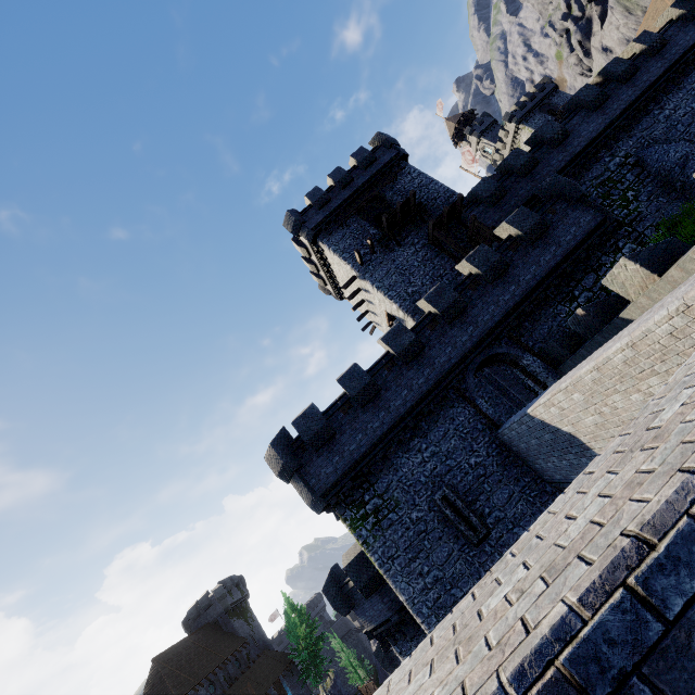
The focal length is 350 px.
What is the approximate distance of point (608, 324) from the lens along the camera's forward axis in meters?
11.1

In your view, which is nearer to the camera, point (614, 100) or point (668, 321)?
point (668, 321)

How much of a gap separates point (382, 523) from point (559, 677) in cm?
1596

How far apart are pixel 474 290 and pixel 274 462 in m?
13.1

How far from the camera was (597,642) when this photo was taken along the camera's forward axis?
0.95 m

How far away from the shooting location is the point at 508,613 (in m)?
1.30

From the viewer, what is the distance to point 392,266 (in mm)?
25125

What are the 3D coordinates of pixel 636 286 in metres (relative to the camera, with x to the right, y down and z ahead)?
(7.89, -1.67, 9.47)

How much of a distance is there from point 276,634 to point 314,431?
82.6 metres

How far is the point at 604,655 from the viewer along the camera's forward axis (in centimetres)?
94

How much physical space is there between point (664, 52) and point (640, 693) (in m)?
37.3

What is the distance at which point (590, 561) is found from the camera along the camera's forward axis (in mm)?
1129

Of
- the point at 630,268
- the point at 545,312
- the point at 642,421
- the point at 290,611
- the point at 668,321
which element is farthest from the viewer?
the point at 290,611

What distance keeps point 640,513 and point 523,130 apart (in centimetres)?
7846

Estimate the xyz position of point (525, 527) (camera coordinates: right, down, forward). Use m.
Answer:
(7.22, 7.31, 14.14)

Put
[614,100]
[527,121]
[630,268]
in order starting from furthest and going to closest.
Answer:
1. [527,121]
2. [614,100]
3. [630,268]

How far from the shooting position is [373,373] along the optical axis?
17.3m

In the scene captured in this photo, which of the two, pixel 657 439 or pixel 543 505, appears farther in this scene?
pixel 543 505

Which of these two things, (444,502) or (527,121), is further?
(527,121)

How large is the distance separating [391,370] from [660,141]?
23.1 metres

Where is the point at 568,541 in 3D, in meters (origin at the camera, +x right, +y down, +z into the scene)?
(0.87, 0.76, 1.37)

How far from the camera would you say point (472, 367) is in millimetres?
16734

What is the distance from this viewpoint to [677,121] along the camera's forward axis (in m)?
22.2
